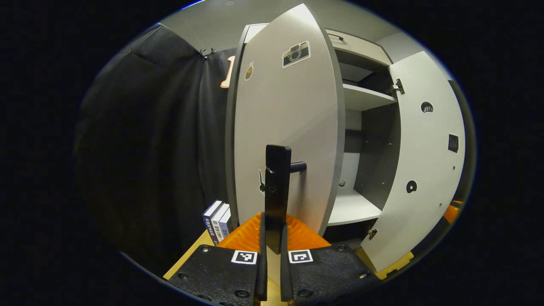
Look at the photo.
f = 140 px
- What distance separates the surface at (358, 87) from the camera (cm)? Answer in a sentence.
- The surface at (358, 87) has a depth from the camera of 24.4 cm.
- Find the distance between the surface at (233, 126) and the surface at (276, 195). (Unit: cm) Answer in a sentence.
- Between the surface at (233, 126) and the surface at (276, 195), the distance is 19.8 cm.
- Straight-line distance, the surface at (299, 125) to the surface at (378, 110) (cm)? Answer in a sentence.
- The distance separating the surface at (299, 125) and the surface at (378, 110) is roughly 43.4 cm.
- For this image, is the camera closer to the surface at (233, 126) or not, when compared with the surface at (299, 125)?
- no
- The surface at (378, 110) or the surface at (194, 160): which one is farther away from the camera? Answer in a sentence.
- Between the surface at (378, 110) and the surface at (194, 160), the more distant from the lens is the surface at (194, 160).
